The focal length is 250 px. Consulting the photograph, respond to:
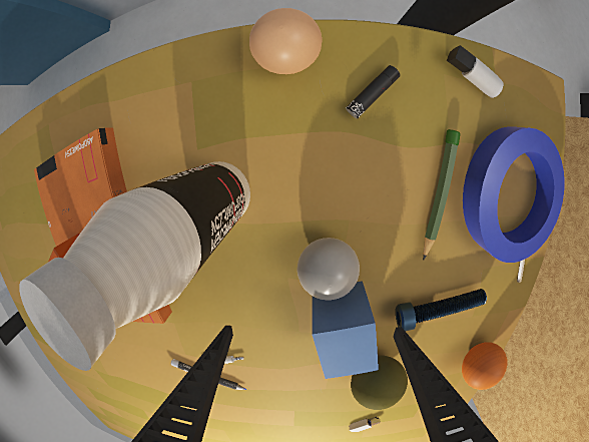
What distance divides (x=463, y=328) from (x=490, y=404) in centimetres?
62.9

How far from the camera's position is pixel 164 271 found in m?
0.073

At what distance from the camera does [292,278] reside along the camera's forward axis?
0.650ft

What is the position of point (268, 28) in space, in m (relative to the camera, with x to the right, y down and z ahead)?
(-0.014, -0.100, 0.104)

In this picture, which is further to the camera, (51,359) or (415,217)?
(51,359)

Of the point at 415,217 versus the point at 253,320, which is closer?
the point at 415,217

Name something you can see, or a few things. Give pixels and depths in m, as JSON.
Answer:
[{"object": "pencil", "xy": [442, 188], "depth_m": 0.157}, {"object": "battery", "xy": [373, 91], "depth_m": 0.139}, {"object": "ball", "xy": [328, 269], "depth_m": 0.148}, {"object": "bolt", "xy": [437, 309], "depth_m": 0.183}, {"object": "block", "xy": [345, 334], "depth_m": 0.151}, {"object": "bottle", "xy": [132, 259], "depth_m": 0.063}]

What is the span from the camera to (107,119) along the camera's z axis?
163mm

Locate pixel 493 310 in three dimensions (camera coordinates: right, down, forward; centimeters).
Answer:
(21.5, 9.6, 20.1)

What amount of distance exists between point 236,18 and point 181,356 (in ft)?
3.549

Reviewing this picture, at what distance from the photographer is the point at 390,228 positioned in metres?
0.179

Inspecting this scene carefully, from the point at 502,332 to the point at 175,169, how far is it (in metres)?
0.387

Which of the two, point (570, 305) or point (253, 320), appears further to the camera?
point (570, 305)

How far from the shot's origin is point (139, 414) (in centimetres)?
34.2

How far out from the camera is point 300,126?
160 millimetres

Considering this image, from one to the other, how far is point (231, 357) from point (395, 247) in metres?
0.196

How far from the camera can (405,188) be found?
0.169 meters

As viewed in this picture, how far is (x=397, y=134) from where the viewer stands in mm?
157
